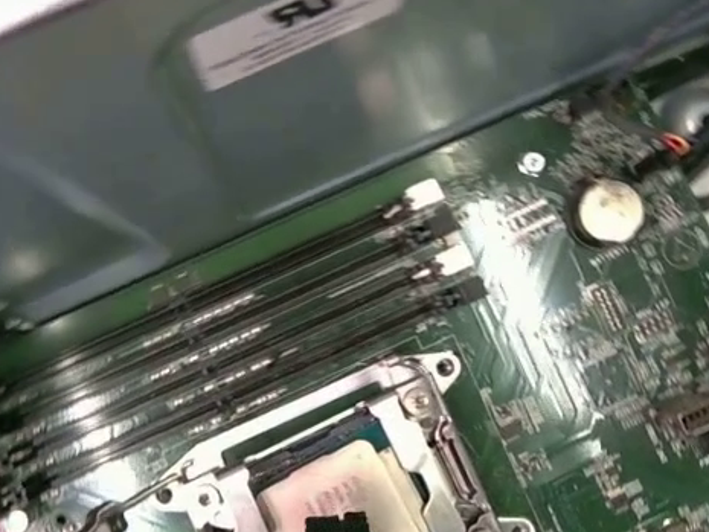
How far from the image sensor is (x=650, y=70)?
22.0 centimetres

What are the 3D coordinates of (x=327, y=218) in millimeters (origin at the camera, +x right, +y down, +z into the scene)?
(-9, -14, 187)

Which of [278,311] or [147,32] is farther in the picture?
[278,311]

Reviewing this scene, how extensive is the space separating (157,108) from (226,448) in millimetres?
121

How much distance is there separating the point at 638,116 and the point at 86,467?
0.204m

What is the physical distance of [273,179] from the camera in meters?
0.152

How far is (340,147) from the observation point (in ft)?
0.495

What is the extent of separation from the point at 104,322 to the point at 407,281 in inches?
3.66

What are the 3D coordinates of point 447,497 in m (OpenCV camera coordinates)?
(0.027, 0.069, 0.178)

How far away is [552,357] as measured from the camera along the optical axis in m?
0.192

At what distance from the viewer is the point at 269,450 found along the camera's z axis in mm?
178

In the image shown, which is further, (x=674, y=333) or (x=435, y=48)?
(x=674, y=333)

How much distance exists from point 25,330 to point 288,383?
82 mm

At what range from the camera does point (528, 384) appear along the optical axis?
0.190 m

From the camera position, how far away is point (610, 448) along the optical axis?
7.51 inches

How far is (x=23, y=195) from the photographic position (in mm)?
94

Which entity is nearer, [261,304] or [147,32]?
[147,32]

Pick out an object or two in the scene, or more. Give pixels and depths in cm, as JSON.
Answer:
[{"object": "seated cpu", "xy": [336, 477], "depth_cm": 17.2}]
